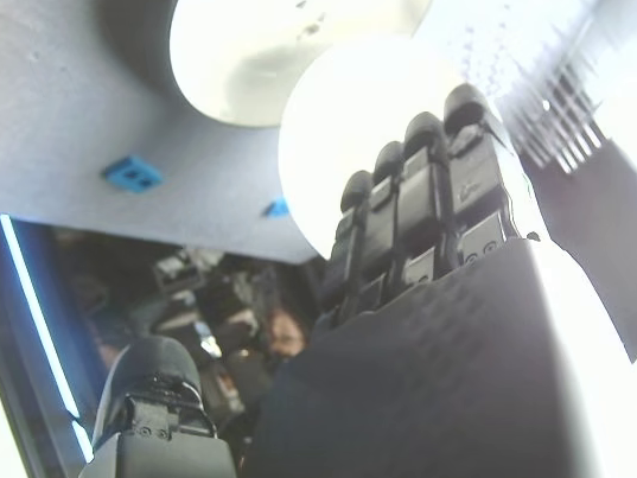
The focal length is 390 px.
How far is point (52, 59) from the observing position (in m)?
0.23

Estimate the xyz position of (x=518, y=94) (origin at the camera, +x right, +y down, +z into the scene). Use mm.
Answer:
(298, -216, 559)

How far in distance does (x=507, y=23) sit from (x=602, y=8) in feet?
0.51

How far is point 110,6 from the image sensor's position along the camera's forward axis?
8.37 inches

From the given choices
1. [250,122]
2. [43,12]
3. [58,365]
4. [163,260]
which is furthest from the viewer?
[163,260]

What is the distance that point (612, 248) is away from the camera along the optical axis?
63.2 centimetres

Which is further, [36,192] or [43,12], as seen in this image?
[36,192]

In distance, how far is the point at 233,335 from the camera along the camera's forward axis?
259.4 cm

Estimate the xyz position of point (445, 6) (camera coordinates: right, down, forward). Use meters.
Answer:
(0.108, -0.199, 0.328)

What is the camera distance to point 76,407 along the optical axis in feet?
1.69

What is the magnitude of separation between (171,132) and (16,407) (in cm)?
38.0

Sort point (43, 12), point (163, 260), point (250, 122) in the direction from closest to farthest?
point (43, 12), point (250, 122), point (163, 260)

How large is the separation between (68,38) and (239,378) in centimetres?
253.0

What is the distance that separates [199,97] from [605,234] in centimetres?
69.9

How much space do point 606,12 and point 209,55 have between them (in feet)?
1.54

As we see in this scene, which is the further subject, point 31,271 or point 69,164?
point 31,271

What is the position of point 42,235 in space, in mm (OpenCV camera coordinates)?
(-402, -5, 613)

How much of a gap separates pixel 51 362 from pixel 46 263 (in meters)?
0.15

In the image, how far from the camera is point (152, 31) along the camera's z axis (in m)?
0.24

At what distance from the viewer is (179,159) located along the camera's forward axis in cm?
36.5

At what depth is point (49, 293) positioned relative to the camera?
0.57 m

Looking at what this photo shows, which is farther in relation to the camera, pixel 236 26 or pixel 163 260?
pixel 163 260

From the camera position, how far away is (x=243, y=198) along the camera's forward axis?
19.53 inches
